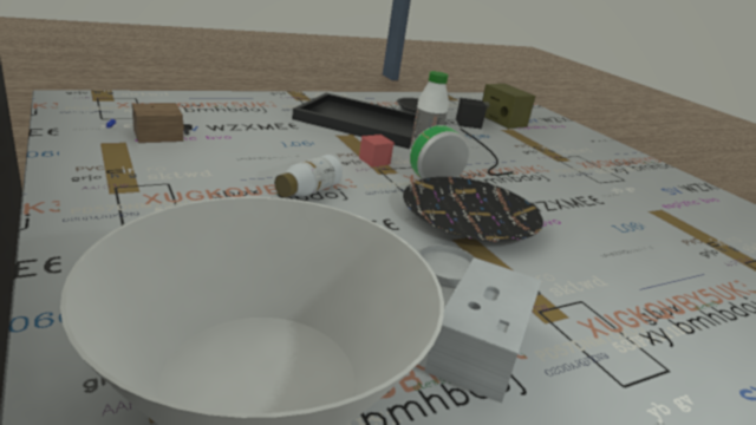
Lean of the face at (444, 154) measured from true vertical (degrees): 0 deg
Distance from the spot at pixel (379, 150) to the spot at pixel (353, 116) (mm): 221 mm
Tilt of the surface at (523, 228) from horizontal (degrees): 25 deg
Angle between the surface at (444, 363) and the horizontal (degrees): 90 deg
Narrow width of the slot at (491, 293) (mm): 12 mm
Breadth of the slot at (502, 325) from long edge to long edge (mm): 8 mm
